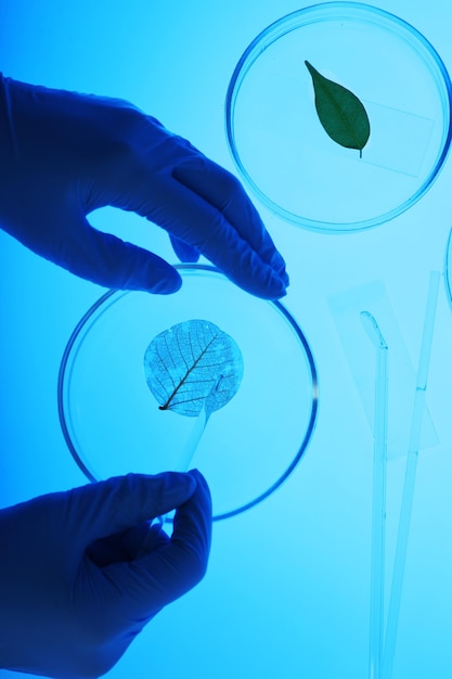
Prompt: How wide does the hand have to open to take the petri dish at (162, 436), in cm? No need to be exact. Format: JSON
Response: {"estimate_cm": 10}

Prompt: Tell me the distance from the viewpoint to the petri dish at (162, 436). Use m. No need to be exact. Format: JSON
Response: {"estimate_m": 0.39}

